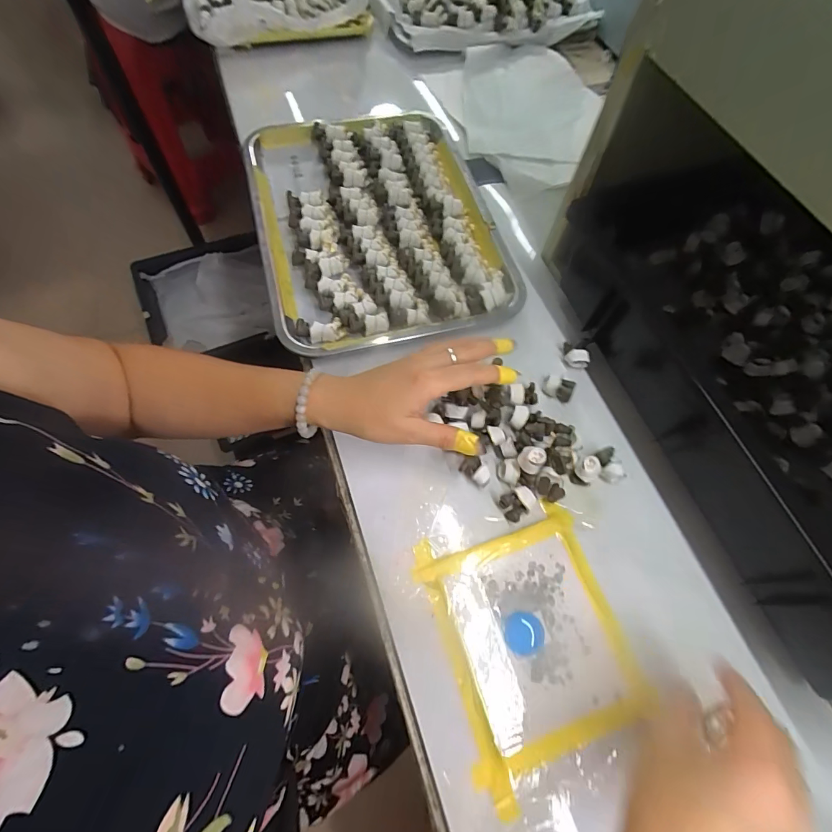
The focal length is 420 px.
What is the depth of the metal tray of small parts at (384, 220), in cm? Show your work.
Endpoints: (273, 313), (516, 268)
Actual span ≈ 28.8 cm
Apparent span = √((516 - 273)² + (313 - 268)²) = 247 px
Distance = focal length × actual span / apparent span = 420 × 28.8 / 247 = 49.0 cm
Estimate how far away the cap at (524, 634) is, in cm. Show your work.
Endpoints: (524, 611), (524, 657)
Actual span ≈ 3.5 cm
Apparent span = 657 - 611 = 46 px
Distance = focal length × actual span / apparent span = 420 × 3.5 / 46 = 32.0 cm
